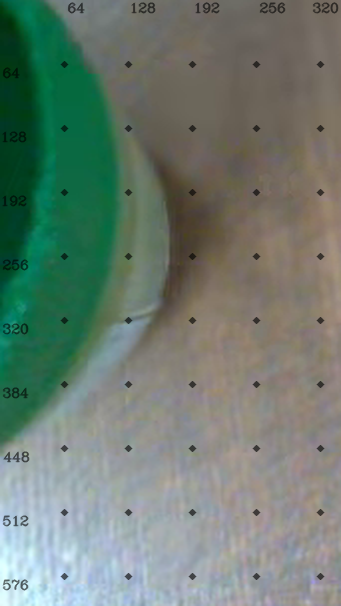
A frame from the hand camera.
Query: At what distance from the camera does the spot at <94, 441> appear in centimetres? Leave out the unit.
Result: 13.3
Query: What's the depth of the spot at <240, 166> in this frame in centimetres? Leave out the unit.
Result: 12.9
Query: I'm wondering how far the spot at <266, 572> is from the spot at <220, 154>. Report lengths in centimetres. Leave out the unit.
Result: 7.9
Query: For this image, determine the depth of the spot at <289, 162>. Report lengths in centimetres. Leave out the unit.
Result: 12.8
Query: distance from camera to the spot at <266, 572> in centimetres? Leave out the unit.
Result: 13.0
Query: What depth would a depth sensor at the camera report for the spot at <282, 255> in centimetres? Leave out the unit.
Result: 12.9
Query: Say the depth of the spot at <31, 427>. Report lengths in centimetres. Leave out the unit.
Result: 13.3
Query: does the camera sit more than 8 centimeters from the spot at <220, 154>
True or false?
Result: true
